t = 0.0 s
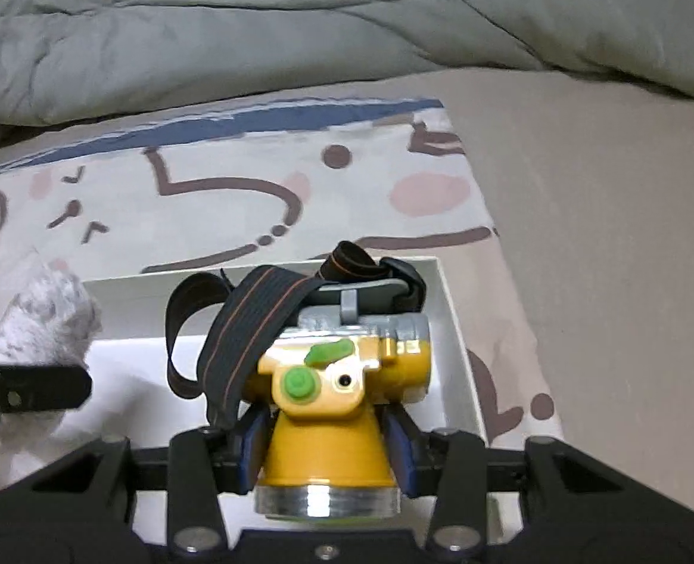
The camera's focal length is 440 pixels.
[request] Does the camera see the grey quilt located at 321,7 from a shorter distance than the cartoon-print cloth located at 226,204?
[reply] no
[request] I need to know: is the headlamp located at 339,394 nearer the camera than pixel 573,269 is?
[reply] yes
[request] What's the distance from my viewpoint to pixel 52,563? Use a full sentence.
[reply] Pixel 52,563 lies at roughly 40 millimeters from the camera.
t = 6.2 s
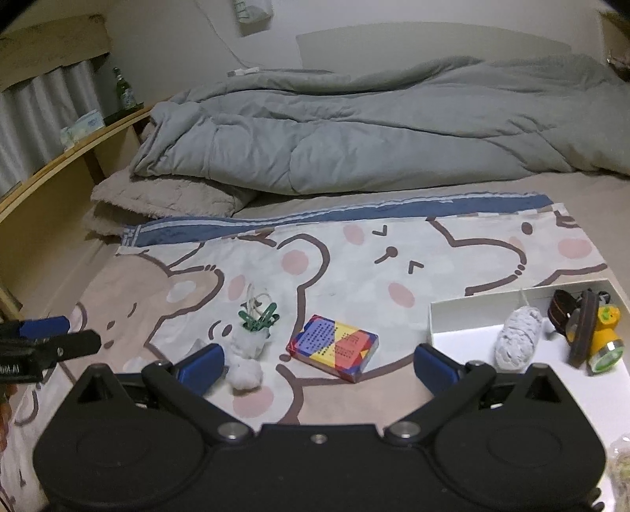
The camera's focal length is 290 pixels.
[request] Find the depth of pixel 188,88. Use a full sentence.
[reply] From the lens, pixel 188,88 is about 968 millimeters away.
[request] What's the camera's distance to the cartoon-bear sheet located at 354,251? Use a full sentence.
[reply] The z-distance from the camera to the cartoon-bear sheet located at 354,251 is 438 millimeters.
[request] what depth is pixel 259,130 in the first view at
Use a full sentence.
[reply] Relative to the camera, pixel 259,130 in the first view sits at a depth of 406 millimeters.
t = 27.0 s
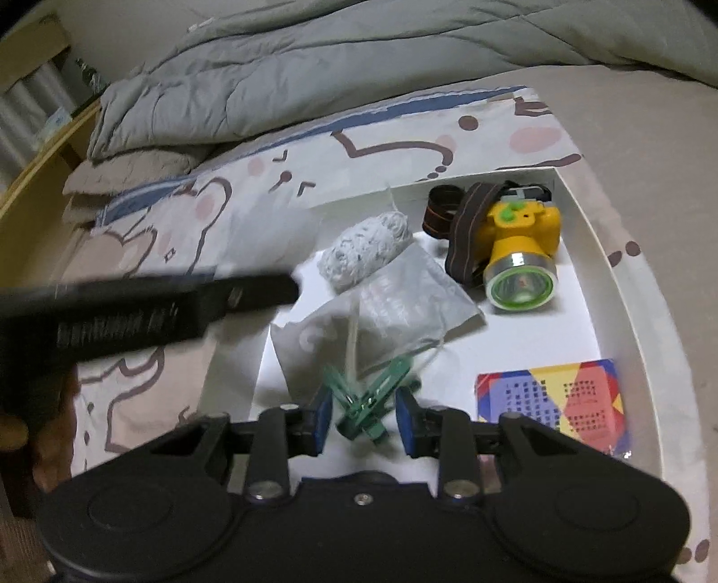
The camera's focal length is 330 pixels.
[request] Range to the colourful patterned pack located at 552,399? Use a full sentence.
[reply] The distance between the camera and the colourful patterned pack located at 552,399 comes out to 162 millimeters.
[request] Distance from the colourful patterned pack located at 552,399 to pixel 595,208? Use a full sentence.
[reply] The Euclidean distance from pixel 595,208 to the colourful patterned pack located at 552,399 measures 168 millimeters.
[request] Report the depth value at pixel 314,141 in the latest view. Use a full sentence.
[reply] Relative to the camera, pixel 314,141 in the latest view sits at a depth of 418 millimeters.
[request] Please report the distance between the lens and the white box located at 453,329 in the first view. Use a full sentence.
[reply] The white box located at 453,329 in the first view sits 204 millimeters from the camera.
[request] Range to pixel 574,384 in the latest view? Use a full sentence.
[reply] Along the camera's viewing axis, pixel 574,384 in the latest view is 162 millimeters out.
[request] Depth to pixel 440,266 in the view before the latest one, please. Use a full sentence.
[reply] In camera coordinates, pixel 440,266 in the view before the latest one has a depth of 397 millimeters.
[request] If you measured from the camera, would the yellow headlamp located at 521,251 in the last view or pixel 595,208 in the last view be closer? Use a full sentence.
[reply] Of the yellow headlamp located at 521,251 in the last view and pixel 595,208 in the last view, the one in front from the camera's view is the yellow headlamp located at 521,251 in the last view.
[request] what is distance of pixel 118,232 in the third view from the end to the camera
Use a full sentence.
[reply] Measured from the camera, pixel 118,232 in the third view from the end is 338 millimeters away.
